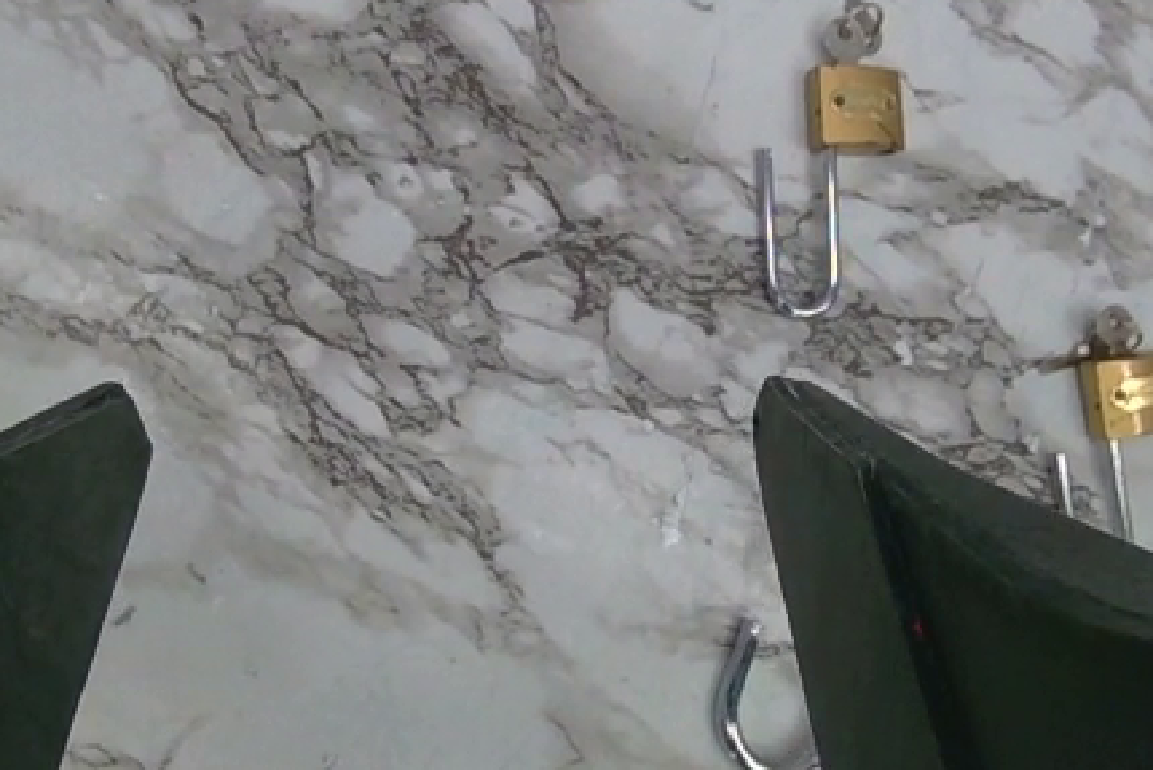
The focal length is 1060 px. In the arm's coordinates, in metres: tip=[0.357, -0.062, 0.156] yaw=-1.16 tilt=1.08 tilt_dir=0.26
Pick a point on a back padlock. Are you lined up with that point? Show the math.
Back padlock: at (854, 108)
Where the gripper would land if it went straight down: (323, 438)
Gap right in the image ≈ 0.160 m
Gap up in the image ≈ 0.102 m
Image right, in the arm's axes = (cos(yaw), sin(yaw)) = (cos(-1.16), sin(-1.16)) = (0.399, -0.917)
Image up, in the arm's axes = (-sin(yaw), cos(yaw)) = (0.917, 0.399)
Move = gap right × image right + gap up × image up = 0.160 × (0.399, -0.917) + 0.102 × (0.917, 0.399) = (0.157, -0.106) m
Target = tip + move = (0.357, -0.062) + (0.157, -0.106) = (0.514, -0.168) m
Length of the move = √(0.157² + (-0.106)²) = 0.189 m
Lined up (within 0.02 m)? 0.189 ≥ 0.02, so no
